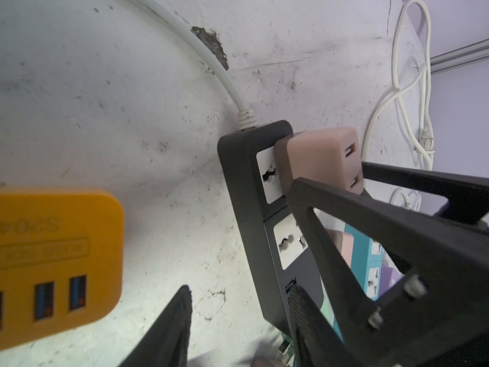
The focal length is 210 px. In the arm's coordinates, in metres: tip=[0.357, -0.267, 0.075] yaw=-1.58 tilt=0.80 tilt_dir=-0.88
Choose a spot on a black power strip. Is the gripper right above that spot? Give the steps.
Black power strip: pixel (242, 178)
Where the gripper would land: (189, 262)
Error right in the image ≈ 0.026 m
Error up in the image ≈ 0.053 m
Image right, in the arm's axes = (cos(yaw), sin(yaw)) = (cos(-1.58), sin(-1.58)) = (-0.009, -1.000)
Image up, in the arm's axes = (-sin(yaw), cos(yaw)) = (1.000, -0.009)
Move = error right · image right + error up · image up = 0.026 · (-0.009, -1.000) + 0.053 · (1.000, -0.009) = (0.053, -0.026) m
Target = tip + move = (0.357, -0.267) + (0.053, -0.026) = (0.410, -0.293) m
Distance to move = √(0.053² + (-0.026)²) = 0.059 m
Lined up (within 0.02 m)? 0.059 ≥ 0.02, so no
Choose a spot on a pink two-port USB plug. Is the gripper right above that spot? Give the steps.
Pink two-port USB plug: pixel (321, 159)
Where the gripper would land: (189, 262)
Error right in the image ≈ 0.045 m
Error up in the image ≈ 0.061 m
Image right, in the arm's axes = (cos(yaw), sin(yaw)) = (cos(-1.58), sin(-1.58)) = (-0.009, -1.000)
Image up, in the arm's axes = (-sin(yaw), cos(yaw)) = (1.000, -0.009)
Move = error right · image right + error up · image up = 0.045 · (-0.009, -1.000) + 0.061 · (1.000, -0.009) = (0.061, -0.046) m
Target = tip + move = (0.357, -0.267) + (0.061, -0.046) = (0.418, -0.313) m
Distance to move = √(0.061² + (-0.046)²) = 0.076 m
Lined up (within 0.02 m)? 0.076 ≥ 0.02, so no
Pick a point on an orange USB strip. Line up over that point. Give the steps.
Orange USB strip: pixel (35, 254)
Where the gripper would land: (189, 262)
Error right in the image ≈ -0.070 m
Error up in the image ≈ 0.027 m
Image right, in the arm's axes = (cos(yaw), sin(yaw)) = (cos(-1.58), sin(-1.58)) = (-0.009, -1.000)
Image up, in the arm's axes = (-sin(yaw), cos(yaw)) = (1.000, -0.009)
Move = error right · image right + error up · image up = -0.070 · (-0.009, -1.000) + 0.027 · (1.000, -0.009) = (0.028, 0.070) m
Target = tip + move = (0.357, -0.267) + (0.028, 0.070) = (0.385, -0.197) m
Distance to move = √(0.028² + 0.070²) = 0.075 m
Lined up before the move (within 0.02 m)? 0.075 ≥ 0.02, so no
